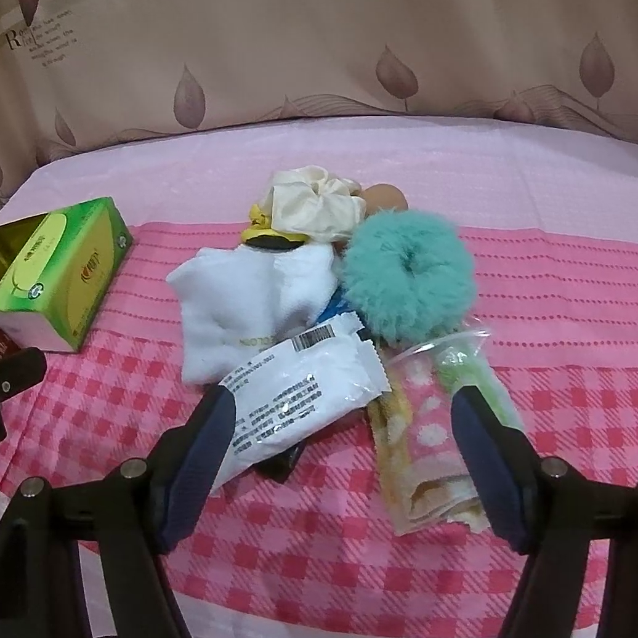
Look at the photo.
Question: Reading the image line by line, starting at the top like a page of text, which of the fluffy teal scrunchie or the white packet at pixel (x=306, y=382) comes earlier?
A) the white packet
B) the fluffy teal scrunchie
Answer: B

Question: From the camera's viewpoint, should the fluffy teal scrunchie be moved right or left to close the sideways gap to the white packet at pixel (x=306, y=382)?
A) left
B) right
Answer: A

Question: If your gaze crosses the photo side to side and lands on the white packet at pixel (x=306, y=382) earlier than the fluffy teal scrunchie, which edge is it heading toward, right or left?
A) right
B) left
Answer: A

